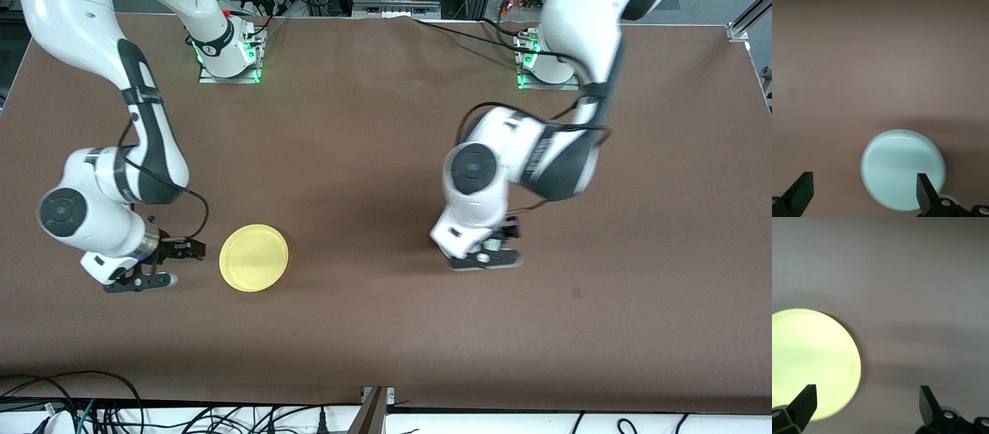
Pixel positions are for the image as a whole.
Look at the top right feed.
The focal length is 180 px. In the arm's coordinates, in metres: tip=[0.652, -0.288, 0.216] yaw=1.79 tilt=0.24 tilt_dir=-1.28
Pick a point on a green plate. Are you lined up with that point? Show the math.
Green plate: at (902, 169)
Where the gripper would land: (896, 128)
Gap right in the picture ≈ 0.015 m
Gap up in the picture ≈ -0.088 m
Picture right, in the arm's axes = (cos(yaw), sin(yaw)) = (cos(1.79), sin(1.79)) = (-0.217, 0.976)
Picture up, in the arm's axes = (-sin(yaw), cos(yaw)) = (-0.976, -0.217)
Move = gap right × picture right + gap up × picture up = 0.015 × (-0.217, 0.976) + (-0.088) × (-0.976, -0.217) = (0.083, 0.034) m
New position = tip + move = (0.652, -0.288) + (0.083, 0.034) = (0.735, -0.254) m
Length of the move = √(0.083² + 0.034²) = 0.090 m
Lined up (within 0.02 m)? 0.090 ≥ 0.02, so no
